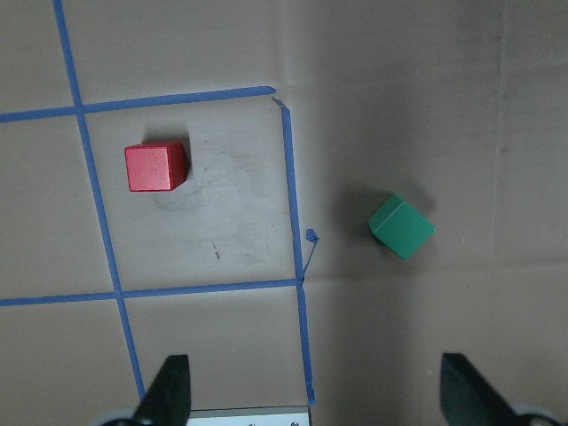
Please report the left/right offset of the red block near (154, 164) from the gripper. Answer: 14.8 centimetres to the left.
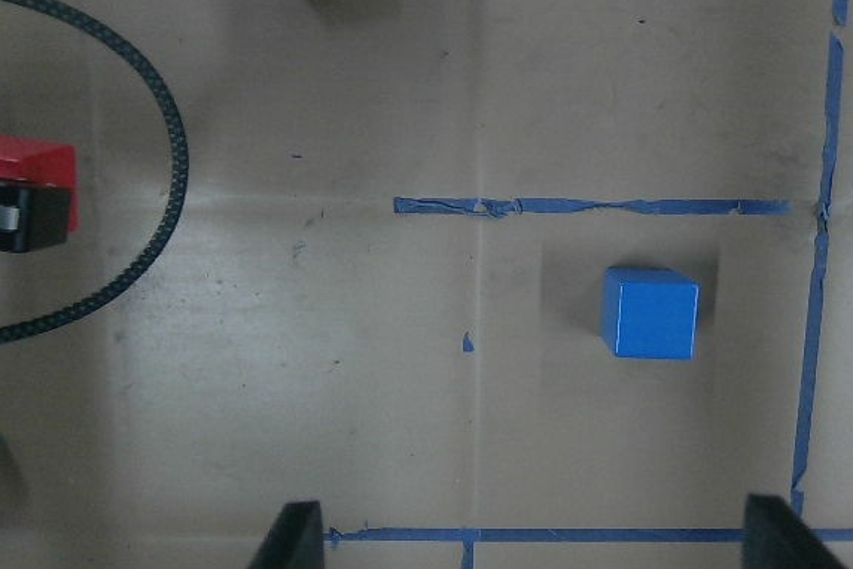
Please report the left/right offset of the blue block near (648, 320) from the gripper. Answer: 9.1 centimetres to the right.
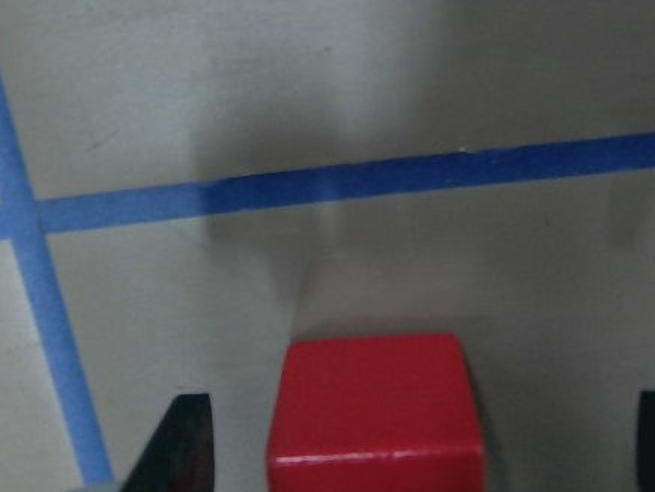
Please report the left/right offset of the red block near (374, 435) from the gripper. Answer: 1.3 centimetres to the left.
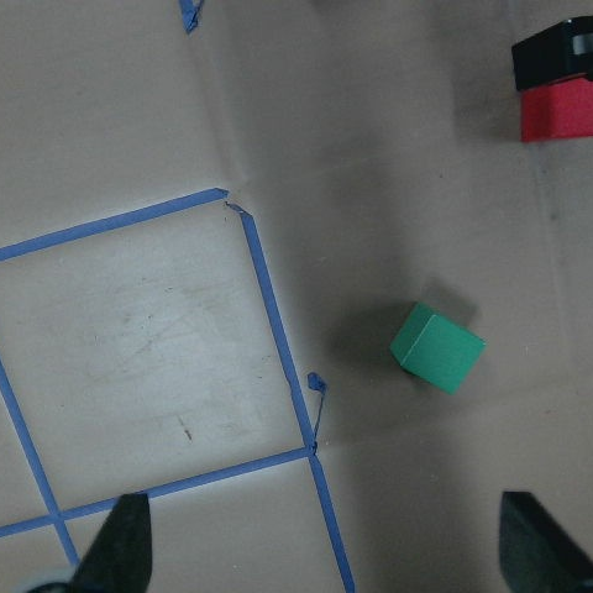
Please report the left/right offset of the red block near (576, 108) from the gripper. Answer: 19.2 centimetres to the right.
